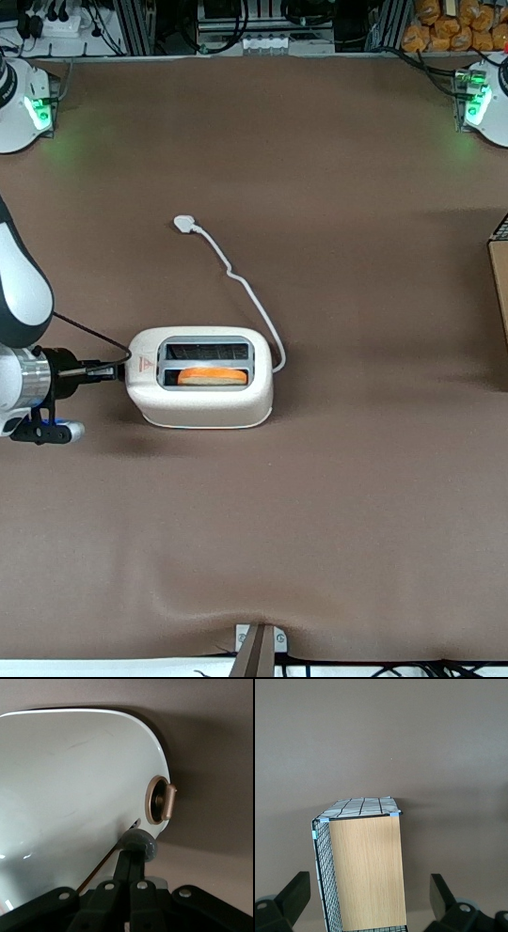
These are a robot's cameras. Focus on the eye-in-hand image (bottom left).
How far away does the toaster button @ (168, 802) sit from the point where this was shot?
20.6 centimetres
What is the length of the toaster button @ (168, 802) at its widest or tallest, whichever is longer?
3.8 centimetres
